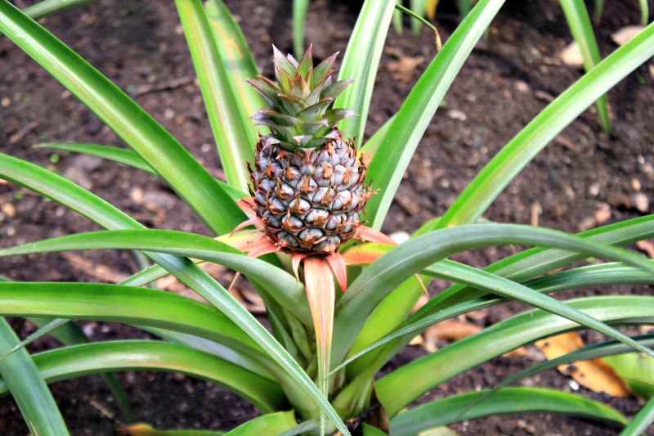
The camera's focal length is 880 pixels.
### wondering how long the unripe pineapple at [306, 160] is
approximately 16.3 cm

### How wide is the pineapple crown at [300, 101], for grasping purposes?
approximately 8.3 cm

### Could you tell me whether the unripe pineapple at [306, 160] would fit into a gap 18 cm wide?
yes

